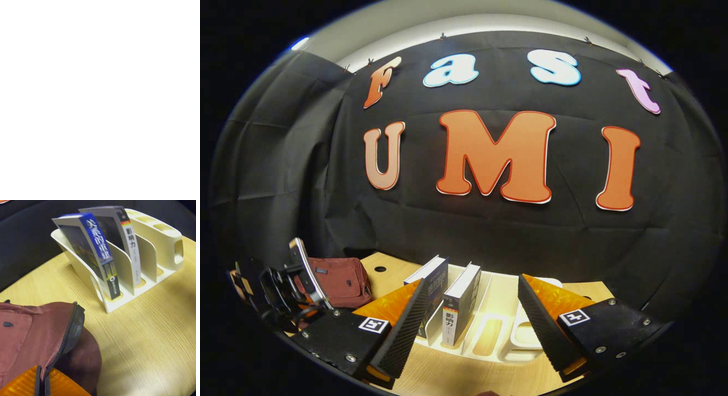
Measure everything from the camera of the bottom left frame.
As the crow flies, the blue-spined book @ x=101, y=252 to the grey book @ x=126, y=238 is 7.5 cm.
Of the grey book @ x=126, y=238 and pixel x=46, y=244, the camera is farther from pixel x=46, y=244.
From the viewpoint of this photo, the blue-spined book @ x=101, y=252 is 24.5 cm away.
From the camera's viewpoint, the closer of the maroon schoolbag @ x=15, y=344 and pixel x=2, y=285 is the maroon schoolbag @ x=15, y=344.
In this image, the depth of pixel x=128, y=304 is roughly 34.0 cm.
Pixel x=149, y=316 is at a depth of 30.7 cm.
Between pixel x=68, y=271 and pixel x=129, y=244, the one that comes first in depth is pixel x=129, y=244.
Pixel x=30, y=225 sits 40.8 cm from the camera.
